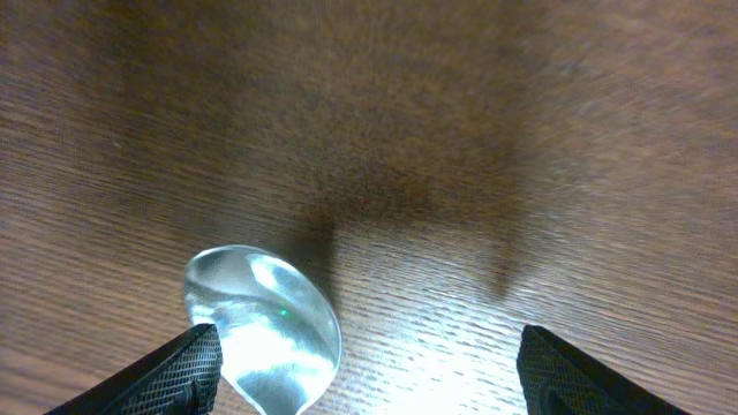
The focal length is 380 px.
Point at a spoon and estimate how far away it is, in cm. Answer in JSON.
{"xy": [249, 295], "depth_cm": 10.9}
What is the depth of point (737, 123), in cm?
9.7
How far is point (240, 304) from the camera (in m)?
0.11
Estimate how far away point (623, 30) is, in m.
0.09
